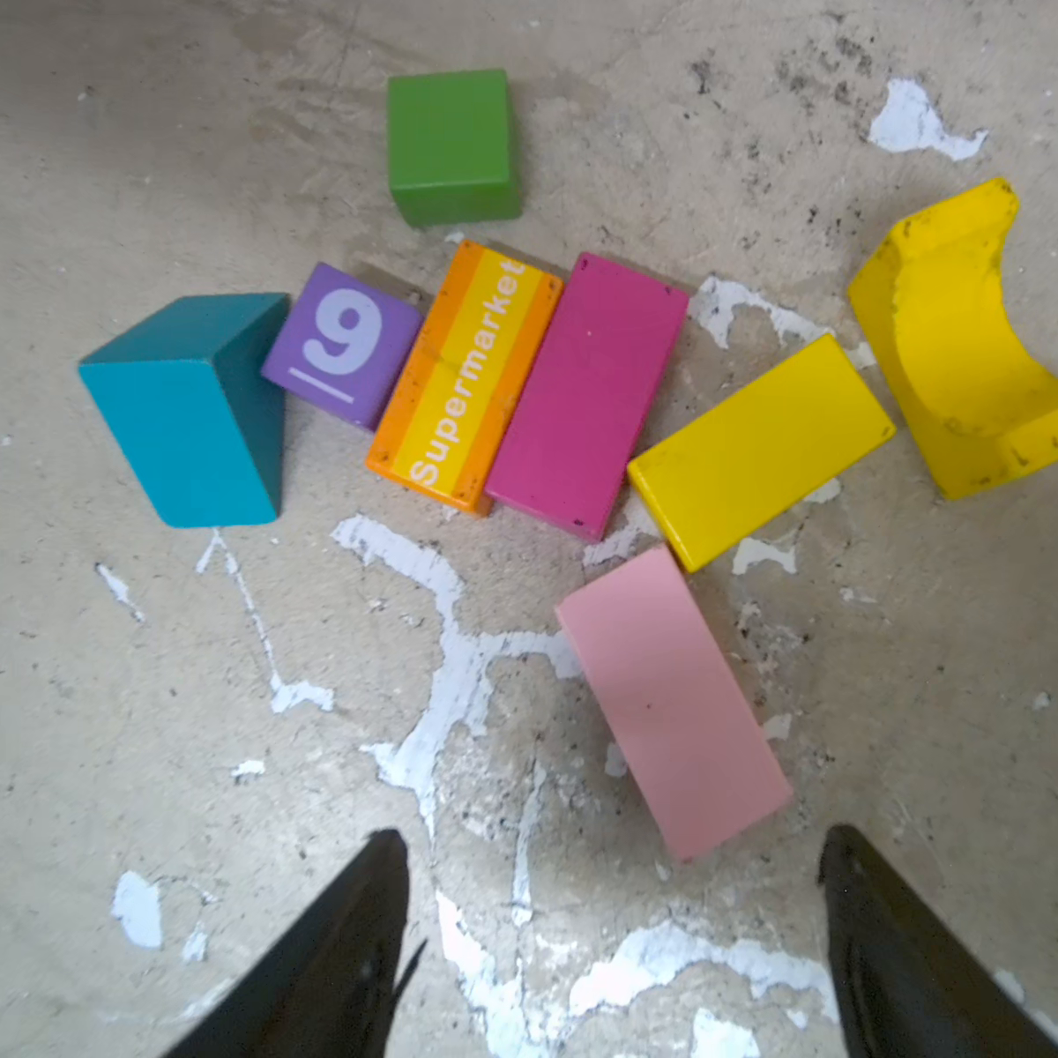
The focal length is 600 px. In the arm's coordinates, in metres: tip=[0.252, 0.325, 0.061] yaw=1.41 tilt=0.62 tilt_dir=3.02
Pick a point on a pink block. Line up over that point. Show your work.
Pink block: at (668, 703)
Spot straight below the gripper: (612, 781)
Offset right in the picture ≈ 0.013 m
Offset up in the picture ≈ 0.018 m
Picture right, in the arm's axes = (cos(yaw), sin(yaw)) = (cos(1.41), sin(1.41)) = (0.160, 0.987)
Picture up, in the arm's axes = (-sin(yaw), cos(yaw)) = (-0.987, 0.160)
Move = offset right · picture right + offset up · picture up = 0.013 · (0.160, 0.987) + 0.018 · (-0.987, 0.160) = (-0.016, 0.016) m
Goal = tip + move = (0.252, 0.325) + (-0.016, 0.016) = (0.236, 0.341) m
Length of the move = √((-0.016)² + 0.016²) = 0.023 m
Lined up already (within 0.02 m)? 0.023 ≥ 0.02, so no
